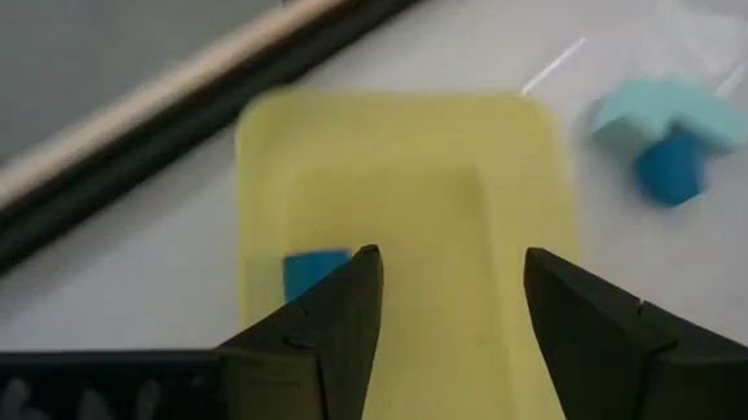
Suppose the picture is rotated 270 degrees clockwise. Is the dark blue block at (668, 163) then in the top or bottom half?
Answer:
top
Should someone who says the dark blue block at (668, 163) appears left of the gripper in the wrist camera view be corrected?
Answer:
yes
